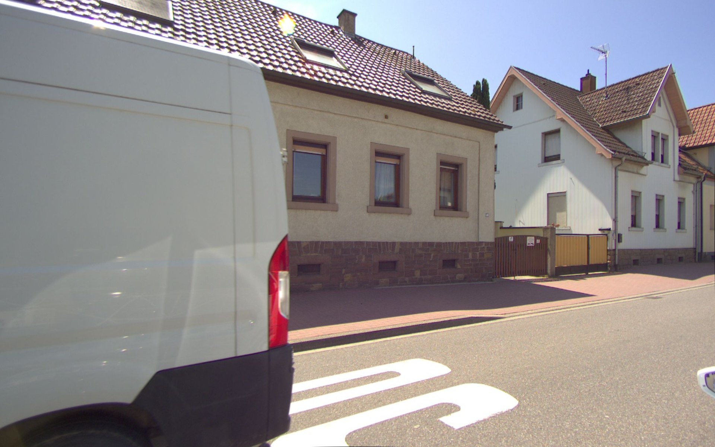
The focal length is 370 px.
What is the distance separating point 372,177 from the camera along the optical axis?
9744mm

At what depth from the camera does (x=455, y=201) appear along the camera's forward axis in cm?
1095

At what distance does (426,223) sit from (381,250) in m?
1.67

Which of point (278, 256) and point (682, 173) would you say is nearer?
point (278, 256)

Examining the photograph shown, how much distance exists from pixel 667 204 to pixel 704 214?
4.50m

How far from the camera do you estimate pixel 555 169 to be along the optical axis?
1727cm

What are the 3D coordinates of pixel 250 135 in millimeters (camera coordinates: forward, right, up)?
(1958, -586, 464)

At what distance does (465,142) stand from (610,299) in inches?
214

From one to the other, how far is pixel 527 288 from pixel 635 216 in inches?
429

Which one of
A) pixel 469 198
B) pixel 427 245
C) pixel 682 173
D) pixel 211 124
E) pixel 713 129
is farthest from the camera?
pixel 713 129

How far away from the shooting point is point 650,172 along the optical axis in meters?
17.3

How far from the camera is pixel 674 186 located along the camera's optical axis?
1874 centimetres

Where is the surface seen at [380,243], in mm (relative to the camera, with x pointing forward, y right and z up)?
(9369, 502, -425)

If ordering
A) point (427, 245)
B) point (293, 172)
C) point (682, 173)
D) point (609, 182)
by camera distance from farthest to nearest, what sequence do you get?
point (682, 173), point (609, 182), point (427, 245), point (293, 172)

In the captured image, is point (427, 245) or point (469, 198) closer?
point (427, 245)

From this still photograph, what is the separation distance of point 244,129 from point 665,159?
22812 mm

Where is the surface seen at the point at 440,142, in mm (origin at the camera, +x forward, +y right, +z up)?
(10453, 2288, 2296)

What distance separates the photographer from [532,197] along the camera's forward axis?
18.3m

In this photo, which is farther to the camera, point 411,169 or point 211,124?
point 411,169

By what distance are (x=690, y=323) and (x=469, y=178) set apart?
20.2 feet

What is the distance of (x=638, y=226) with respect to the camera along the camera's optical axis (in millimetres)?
16602

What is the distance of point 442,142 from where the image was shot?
34.4ft

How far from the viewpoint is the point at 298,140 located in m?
2.11
